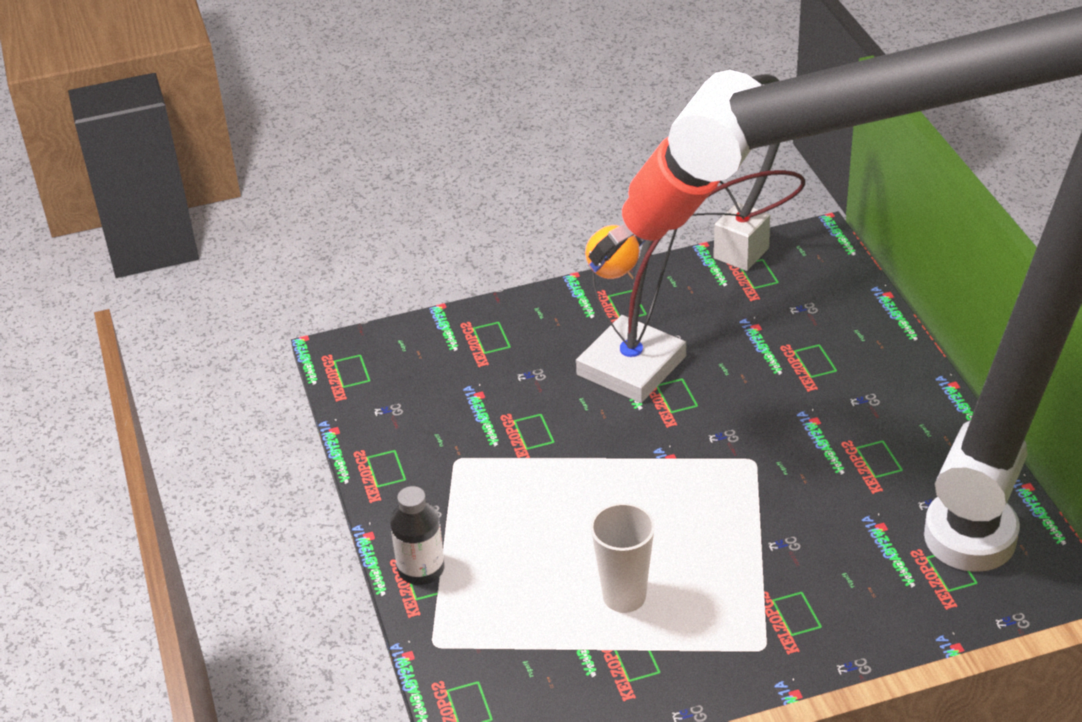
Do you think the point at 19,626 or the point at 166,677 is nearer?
the point at 166,677

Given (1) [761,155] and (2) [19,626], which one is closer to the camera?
(2) [19,626]

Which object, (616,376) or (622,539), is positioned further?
(616,376)

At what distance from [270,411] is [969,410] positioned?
137.8 cm

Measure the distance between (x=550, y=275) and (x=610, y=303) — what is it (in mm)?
1011

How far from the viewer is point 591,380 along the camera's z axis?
2279 mm

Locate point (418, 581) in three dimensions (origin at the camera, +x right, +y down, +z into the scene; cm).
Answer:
(-13.9, 25.0, 203.5)

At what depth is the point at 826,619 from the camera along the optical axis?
1.976 metres

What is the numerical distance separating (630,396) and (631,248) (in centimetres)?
29.6

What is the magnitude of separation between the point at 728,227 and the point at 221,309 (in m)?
1.287

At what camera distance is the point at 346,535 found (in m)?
2.923

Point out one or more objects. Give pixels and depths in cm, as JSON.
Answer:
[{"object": "bottle", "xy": [417, 538], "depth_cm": 198.7}]

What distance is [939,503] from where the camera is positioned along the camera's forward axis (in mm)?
2049

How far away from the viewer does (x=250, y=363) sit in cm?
325.0

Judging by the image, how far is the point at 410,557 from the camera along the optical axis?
6.592ft

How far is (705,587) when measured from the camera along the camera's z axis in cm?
201.8

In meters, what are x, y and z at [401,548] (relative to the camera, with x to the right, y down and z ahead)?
(-0.156, 0.209, 2.005)

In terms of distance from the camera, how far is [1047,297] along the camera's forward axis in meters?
1.754
